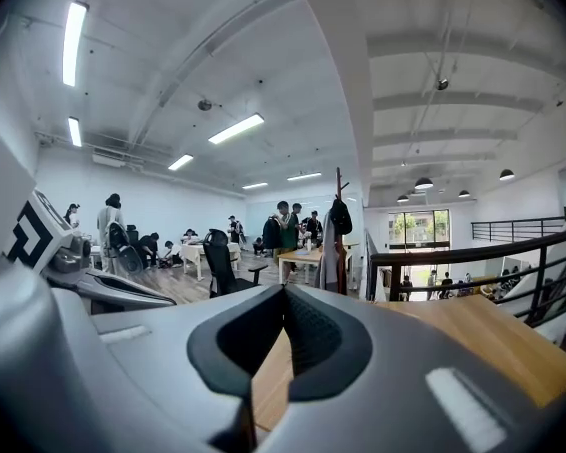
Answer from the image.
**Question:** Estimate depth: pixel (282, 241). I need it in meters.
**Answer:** roughly 2.950 meters

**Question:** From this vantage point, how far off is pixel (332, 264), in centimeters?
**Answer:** roughly 121.6 centimeters

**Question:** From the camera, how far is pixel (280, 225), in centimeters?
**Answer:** roughly 288.0 centimeters

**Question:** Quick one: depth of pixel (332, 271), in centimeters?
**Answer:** roughly 121.1 centimeters

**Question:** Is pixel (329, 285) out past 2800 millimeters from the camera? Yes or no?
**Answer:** no

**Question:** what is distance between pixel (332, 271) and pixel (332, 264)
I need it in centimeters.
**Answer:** roughly 5.9 centimeters

